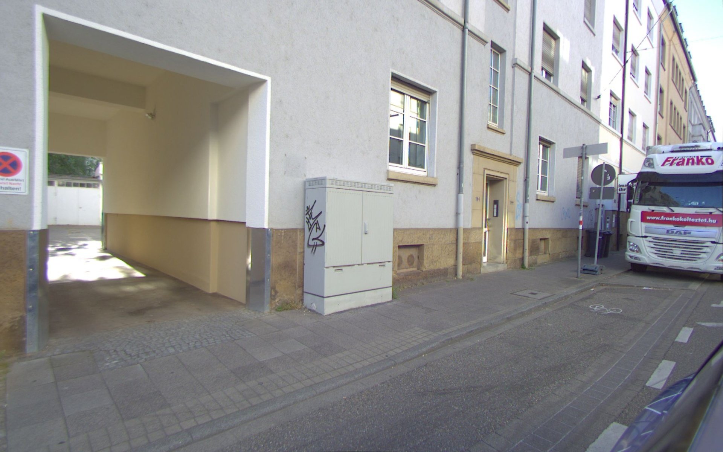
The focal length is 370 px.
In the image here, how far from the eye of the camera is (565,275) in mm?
9123

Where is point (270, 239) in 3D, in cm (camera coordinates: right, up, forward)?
(-117, -23, 507)

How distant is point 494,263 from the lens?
383 inches

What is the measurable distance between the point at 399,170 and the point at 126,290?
5060 millimetres

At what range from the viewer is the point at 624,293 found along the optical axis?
768 centimetres

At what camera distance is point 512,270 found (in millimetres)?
9596

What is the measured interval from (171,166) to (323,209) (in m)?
4.25

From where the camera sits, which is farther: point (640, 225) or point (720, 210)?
point (640, 225)

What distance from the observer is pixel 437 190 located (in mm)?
7806

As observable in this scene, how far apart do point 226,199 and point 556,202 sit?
10.9 meters

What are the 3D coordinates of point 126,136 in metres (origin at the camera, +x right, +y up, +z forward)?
(-6.36, 2.25, 10.33)

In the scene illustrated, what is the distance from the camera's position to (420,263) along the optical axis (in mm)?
7604

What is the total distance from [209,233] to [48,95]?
3.05 meters

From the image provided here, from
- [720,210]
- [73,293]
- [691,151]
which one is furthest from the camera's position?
[691,151]

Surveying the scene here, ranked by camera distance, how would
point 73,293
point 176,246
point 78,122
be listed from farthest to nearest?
point 78,122 > point 176,246 > point 73,293

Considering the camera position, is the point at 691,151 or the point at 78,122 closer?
the point at 691,151

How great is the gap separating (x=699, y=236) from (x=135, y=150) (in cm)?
1486

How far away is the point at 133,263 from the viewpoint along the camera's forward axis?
9095 millimetres

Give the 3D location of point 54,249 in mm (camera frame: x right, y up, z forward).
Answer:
(-9506, -857, 11760)

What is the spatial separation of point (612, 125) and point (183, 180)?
17.8m

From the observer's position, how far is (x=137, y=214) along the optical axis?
9.81 meters

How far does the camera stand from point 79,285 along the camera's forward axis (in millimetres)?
6426

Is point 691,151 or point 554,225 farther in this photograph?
point 554,225
